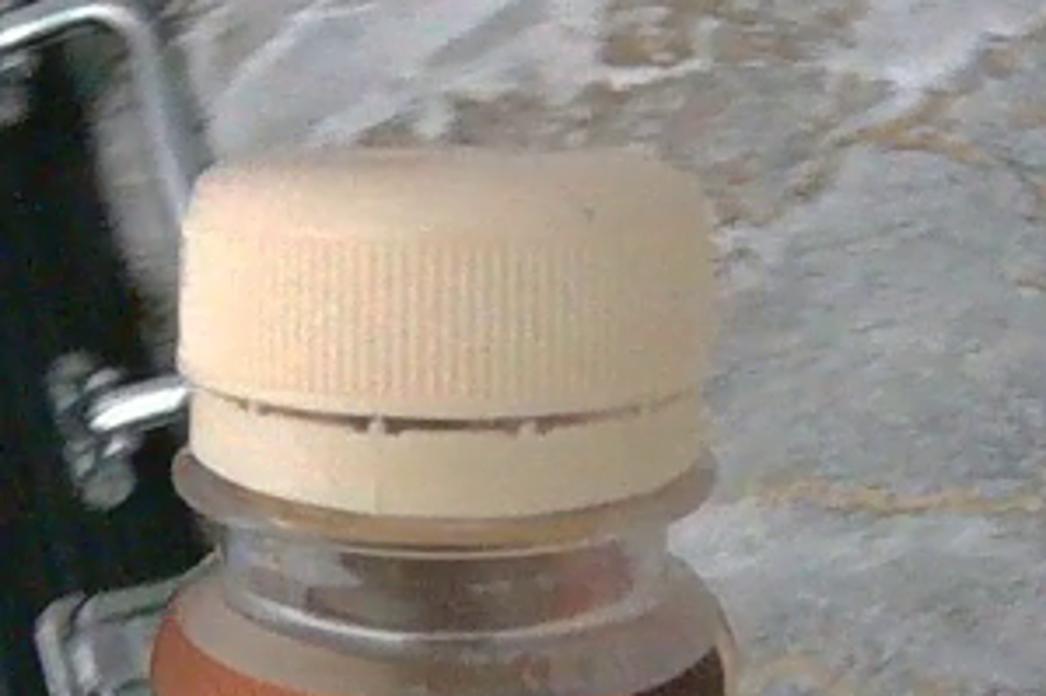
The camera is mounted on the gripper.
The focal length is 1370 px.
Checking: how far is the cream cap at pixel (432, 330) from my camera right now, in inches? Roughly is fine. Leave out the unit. 3
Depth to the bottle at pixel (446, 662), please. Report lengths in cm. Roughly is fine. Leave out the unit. 8
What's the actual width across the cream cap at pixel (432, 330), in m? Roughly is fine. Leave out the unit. 0.02
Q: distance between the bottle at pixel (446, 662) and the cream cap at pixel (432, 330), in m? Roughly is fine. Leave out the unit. 0.02
